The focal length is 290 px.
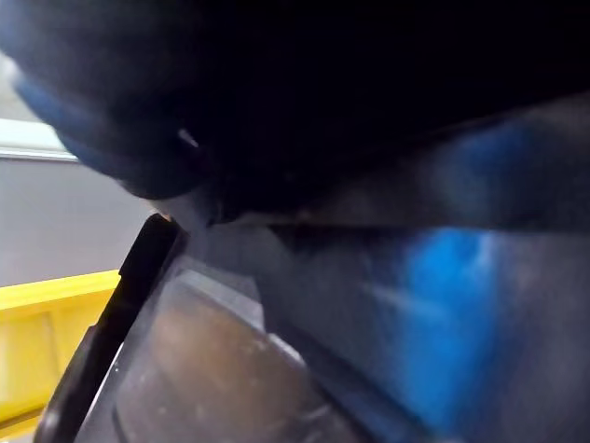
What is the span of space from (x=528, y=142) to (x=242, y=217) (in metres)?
0.082

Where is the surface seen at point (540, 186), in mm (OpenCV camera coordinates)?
(59, -8, 75)

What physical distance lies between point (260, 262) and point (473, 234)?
2.58 inches

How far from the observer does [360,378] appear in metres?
0.086

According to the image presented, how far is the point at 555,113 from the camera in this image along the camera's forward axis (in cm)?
7.4

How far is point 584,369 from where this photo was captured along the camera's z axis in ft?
0.202

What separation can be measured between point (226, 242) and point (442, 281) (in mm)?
73

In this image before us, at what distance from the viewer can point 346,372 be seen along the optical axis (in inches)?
3.48

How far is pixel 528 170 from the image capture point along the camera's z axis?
76 mm

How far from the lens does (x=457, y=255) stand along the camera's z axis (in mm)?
82

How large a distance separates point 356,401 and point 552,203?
0.070m

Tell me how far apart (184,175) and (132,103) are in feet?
0.097

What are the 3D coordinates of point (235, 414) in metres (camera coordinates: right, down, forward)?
(-0.020, 0.063, 0.093)

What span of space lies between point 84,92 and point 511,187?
10.2cm

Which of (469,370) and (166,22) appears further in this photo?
(469,370)

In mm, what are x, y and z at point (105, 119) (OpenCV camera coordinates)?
(-44, -24, 69)

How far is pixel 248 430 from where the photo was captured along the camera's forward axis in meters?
0.089

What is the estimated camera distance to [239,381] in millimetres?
99

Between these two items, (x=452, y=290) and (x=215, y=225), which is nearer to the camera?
(x=452, y=290)

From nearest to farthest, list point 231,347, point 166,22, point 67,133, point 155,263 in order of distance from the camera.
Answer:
1. point 166,22
2. point 67,133
3. point 231,347
4. point 155,263

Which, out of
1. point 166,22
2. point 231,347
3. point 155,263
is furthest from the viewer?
point 155,263

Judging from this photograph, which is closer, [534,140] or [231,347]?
[534,140]

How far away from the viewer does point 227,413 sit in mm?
96
